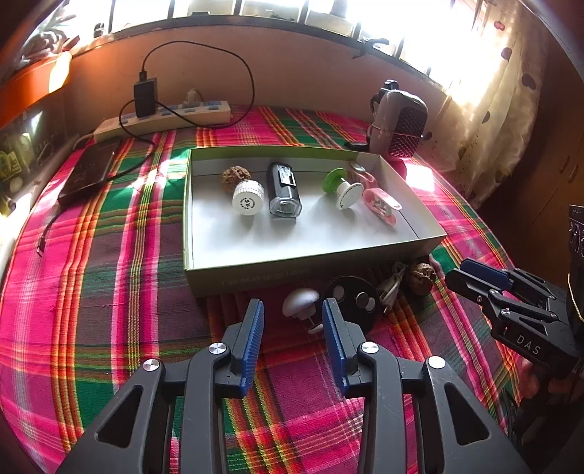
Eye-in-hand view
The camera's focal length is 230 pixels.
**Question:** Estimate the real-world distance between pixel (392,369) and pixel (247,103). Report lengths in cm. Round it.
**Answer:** 53 centimetres

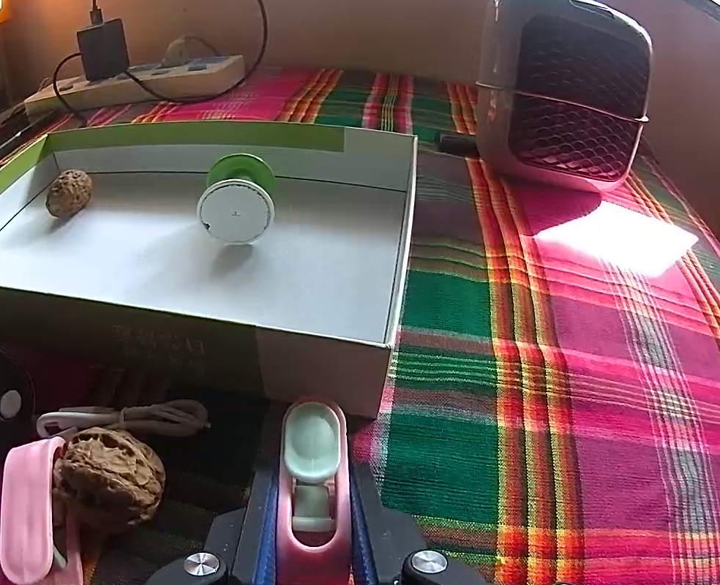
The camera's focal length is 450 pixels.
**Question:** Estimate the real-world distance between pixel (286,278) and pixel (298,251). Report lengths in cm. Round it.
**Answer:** 2 centimetres

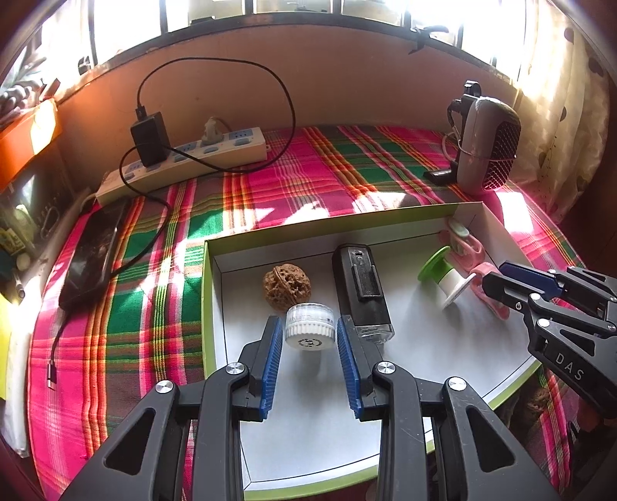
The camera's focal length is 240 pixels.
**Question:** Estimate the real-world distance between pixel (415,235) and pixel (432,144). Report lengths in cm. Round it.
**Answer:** 29 centimetres

